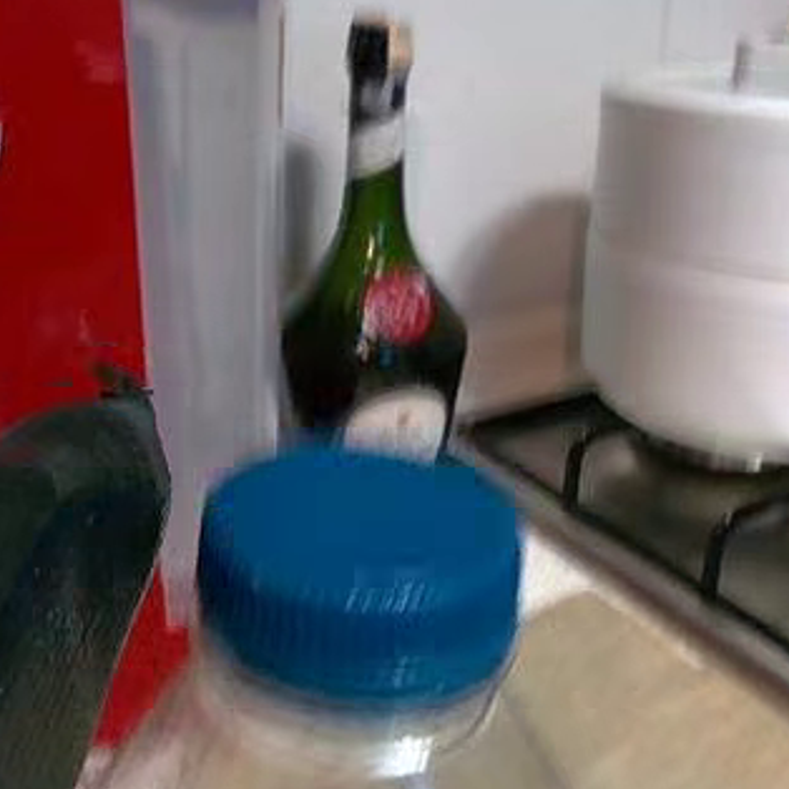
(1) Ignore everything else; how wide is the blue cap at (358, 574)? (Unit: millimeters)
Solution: 28 millimeters
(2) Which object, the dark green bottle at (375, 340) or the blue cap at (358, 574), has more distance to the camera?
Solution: The dark green bottle
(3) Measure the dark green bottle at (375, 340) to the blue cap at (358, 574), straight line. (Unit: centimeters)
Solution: 38.9 centimeters
